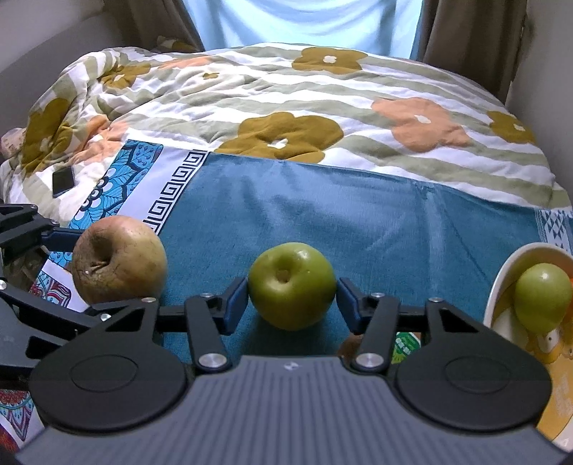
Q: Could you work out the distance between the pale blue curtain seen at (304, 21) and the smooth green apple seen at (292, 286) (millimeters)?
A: 1456
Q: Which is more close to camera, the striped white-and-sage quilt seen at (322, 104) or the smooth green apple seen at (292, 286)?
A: smooth green apple
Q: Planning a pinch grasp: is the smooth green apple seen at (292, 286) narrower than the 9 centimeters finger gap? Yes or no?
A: yes
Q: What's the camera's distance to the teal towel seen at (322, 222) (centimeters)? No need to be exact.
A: 22
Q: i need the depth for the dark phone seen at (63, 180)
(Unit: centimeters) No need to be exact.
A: 56
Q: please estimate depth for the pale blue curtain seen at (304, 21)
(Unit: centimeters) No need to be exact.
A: 111
